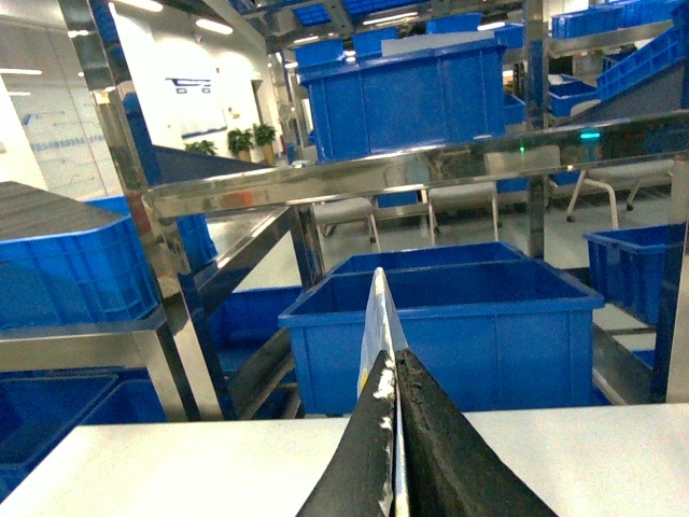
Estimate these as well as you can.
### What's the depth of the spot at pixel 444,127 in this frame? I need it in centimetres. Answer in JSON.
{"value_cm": 74.3}

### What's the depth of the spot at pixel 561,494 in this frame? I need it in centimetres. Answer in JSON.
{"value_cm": 45.1}

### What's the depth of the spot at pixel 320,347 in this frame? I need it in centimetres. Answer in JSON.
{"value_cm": 68.2}

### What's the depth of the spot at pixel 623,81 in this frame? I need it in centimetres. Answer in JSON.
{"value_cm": 93.5}

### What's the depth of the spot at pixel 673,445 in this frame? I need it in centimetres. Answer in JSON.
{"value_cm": 48.2}

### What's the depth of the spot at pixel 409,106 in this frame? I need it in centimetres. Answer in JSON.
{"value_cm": 74.5}

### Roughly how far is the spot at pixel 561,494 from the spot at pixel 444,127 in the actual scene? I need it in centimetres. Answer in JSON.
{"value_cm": 56.5}

